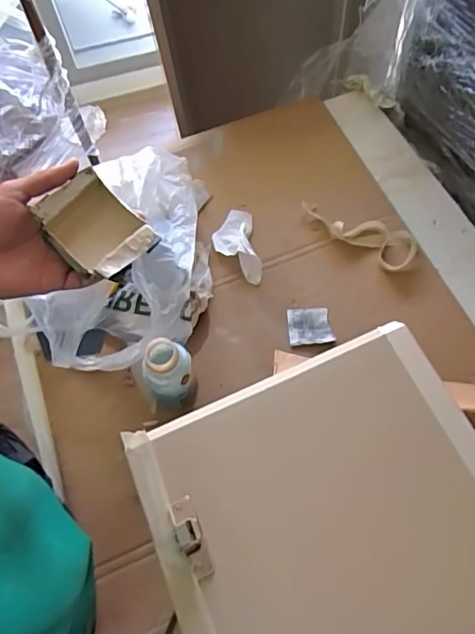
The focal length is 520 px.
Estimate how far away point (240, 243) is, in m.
0.809
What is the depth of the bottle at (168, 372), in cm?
66.3
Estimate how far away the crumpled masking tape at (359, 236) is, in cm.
83.0
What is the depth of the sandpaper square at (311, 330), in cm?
76.6
